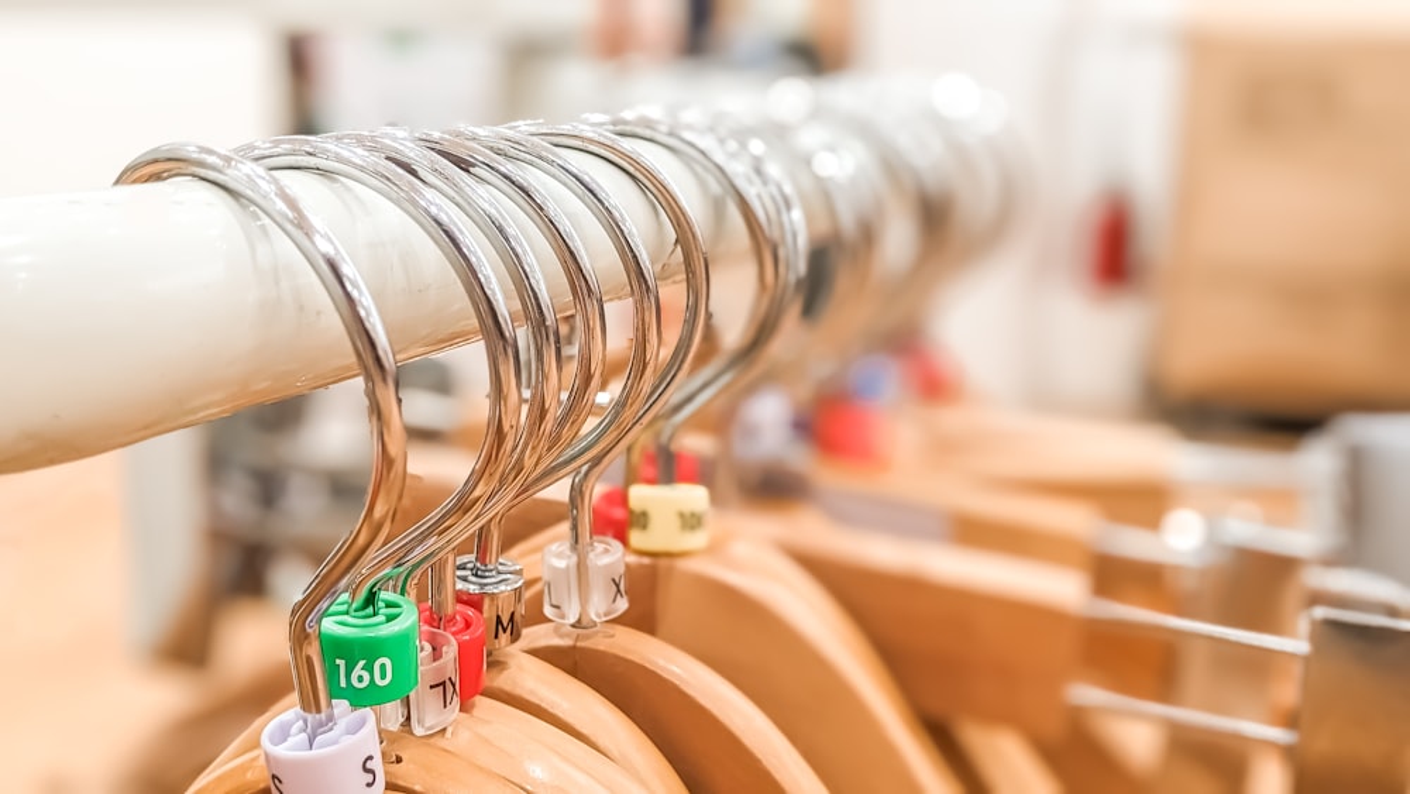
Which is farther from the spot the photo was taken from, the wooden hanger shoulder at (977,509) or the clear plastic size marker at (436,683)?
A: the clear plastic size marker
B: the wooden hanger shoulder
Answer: B
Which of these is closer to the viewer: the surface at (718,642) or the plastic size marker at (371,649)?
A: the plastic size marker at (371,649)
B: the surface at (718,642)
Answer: A
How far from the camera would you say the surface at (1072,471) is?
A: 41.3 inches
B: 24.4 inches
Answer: B
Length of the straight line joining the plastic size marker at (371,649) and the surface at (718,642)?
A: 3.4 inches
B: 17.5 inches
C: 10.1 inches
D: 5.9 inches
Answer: A
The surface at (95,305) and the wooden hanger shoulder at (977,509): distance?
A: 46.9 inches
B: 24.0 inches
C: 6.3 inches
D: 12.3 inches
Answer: D
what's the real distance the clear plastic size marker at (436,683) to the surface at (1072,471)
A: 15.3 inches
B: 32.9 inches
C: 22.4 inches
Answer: A
